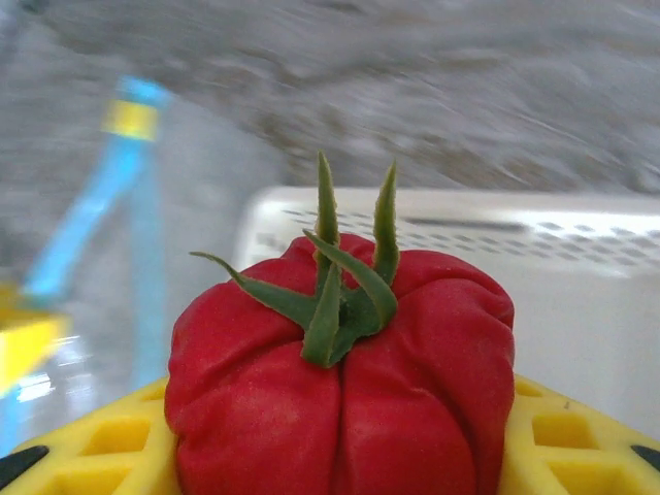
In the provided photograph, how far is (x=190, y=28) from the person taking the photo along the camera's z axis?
461 millimetres

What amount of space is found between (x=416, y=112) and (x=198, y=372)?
31.1cm

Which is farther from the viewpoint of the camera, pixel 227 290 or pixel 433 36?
pixel 433 36

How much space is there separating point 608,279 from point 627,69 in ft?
0.507

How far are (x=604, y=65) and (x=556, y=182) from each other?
0.316 ft

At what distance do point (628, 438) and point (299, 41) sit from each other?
415 millimetres

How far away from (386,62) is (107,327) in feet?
1.163

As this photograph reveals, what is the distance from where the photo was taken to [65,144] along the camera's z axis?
480mm

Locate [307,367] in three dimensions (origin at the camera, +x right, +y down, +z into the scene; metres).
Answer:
(-0.004, 0.019, 0.062)

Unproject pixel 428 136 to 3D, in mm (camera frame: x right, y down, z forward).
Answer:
(77, -89, 321)

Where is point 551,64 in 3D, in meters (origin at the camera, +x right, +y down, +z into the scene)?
(0.167, -0.139, 0.302)

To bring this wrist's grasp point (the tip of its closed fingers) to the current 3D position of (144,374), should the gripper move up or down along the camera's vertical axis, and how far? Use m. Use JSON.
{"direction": "down", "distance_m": 0.076}

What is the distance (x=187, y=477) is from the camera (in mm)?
57

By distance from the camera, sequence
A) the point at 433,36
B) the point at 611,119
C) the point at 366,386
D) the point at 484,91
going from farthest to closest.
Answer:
the point at 433,36 > the point at 484,91 > the point at 611,119 > the point at 366,386

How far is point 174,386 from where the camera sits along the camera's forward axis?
0.210 feet

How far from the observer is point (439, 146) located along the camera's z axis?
12.40 inches

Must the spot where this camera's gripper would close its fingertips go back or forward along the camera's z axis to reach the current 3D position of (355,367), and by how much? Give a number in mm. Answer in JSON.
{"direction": "back", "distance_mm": 31}

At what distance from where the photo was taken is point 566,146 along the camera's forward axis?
0.282 meters

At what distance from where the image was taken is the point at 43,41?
0.563 meters

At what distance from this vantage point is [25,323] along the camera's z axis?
173mm

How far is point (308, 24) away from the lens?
39.9 centimetres

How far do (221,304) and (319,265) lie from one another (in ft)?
0.064

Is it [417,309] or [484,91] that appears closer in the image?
[417,309]

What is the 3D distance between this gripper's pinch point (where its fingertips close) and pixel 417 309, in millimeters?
37

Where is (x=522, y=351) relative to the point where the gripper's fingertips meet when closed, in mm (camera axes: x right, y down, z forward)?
(120, 30, 161)

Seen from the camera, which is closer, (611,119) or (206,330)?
(206,330)

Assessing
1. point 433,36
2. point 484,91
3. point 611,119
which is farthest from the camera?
point 433,36
